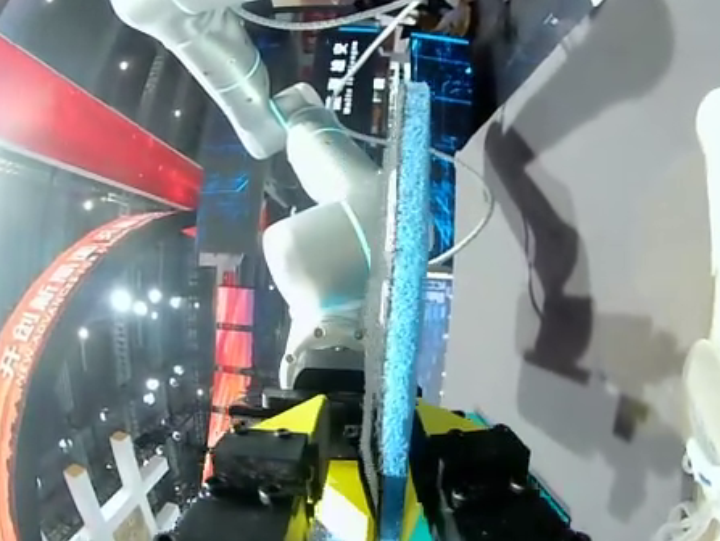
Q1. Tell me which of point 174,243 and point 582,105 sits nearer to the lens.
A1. Point 582,105

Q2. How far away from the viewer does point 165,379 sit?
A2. 201.1 inches

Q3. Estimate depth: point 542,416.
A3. 15.2 inches

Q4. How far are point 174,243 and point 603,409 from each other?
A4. 240.4 inches

